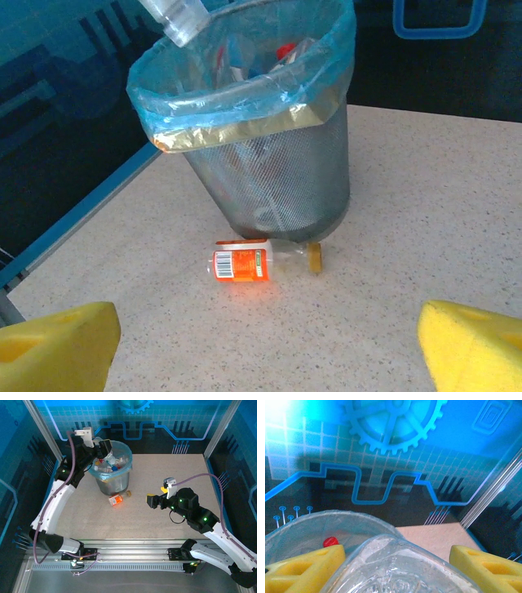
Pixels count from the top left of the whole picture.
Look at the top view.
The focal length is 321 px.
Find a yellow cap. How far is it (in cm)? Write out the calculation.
Pixel: (314, 256)
Endpoints: (313, 242), (316, 273)
Apparent span = √((316 - 313)² + (273 - 242)²) = 31 px
Physical span ≈ 4.1 cm
Depth = focal length × physical span / apparent span = 321 × 4.1 / 31 = 42.5 cm
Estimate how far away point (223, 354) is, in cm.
40.7
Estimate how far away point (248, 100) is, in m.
0.285
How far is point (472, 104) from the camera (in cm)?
56.1
